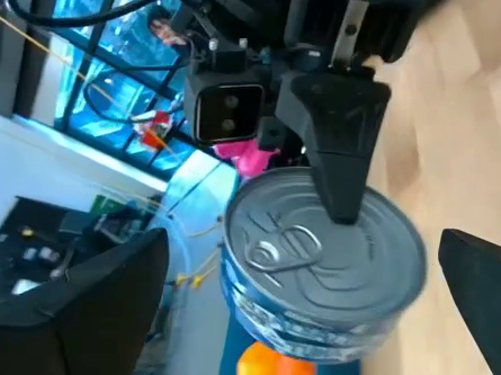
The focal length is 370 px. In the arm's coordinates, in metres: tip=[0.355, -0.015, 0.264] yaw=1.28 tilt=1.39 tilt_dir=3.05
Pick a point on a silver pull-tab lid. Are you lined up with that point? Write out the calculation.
Silver pull-tab lid: at (309, 251)
Spot straight below the gripper: (388, 304)
Offset right in the picture ≈ -0.014 m
Offset up in the picture ≈ 0.022 m
Picture right, in the arm's axes = (cos(yaw), sin(yaw)) = (cos(1.28), sin(1.28)) = (0.287, 0.958)
Picture up, in the arm's axes = (-sin(yaw), cos(yaw)) = (-0.958, 0.287)
Move = offset right × picture right + offset up × picture up = -0.014 × (0.287, 0.958) + 0.022 × (-0.958, 0.287) = (-0.025, -0.007) m
New position = tip + move = (0.355, -0.015) + (-0.025, -0.007) = (0.330, -0.022) m
Distance to move = √((-0.025)² + (-0.007)²) = 0.026 m
Lined up (within 0.02 m)? 0.026 ≥ 0.02, so no
